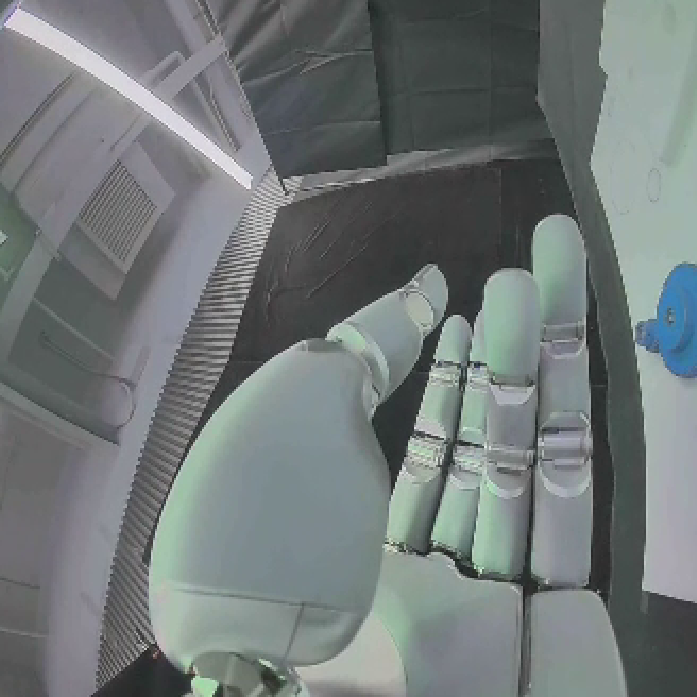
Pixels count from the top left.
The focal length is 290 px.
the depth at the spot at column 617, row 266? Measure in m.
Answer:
approx. 0.222 m
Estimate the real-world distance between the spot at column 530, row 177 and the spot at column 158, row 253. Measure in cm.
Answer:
approx. 201.5 cm
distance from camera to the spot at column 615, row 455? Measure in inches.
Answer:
approx. 8.4 in
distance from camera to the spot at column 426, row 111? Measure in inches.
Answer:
approx. 38.4 in
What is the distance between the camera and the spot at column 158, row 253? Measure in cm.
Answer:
approx. 162.8 cm
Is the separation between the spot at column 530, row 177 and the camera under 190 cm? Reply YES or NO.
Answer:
YES
